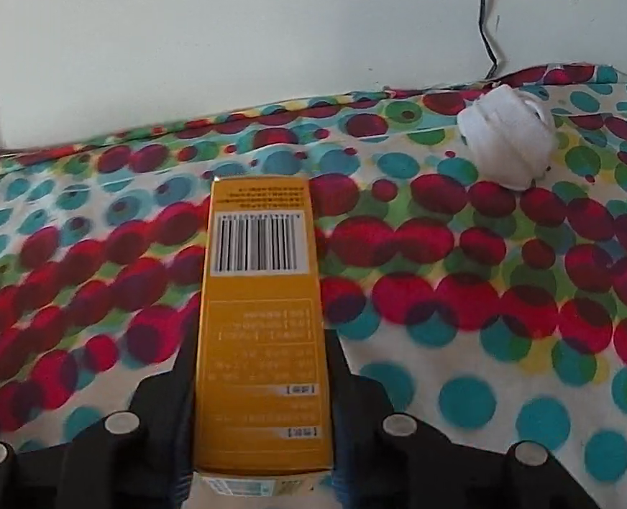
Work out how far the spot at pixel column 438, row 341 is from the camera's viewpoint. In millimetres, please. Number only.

182

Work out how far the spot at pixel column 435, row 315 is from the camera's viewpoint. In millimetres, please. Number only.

189

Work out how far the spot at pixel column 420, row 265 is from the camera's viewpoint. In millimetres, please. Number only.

206

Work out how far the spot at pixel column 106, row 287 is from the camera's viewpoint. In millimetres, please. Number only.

218

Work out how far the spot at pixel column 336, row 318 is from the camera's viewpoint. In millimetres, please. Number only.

195

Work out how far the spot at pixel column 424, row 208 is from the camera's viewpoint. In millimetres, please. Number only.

225

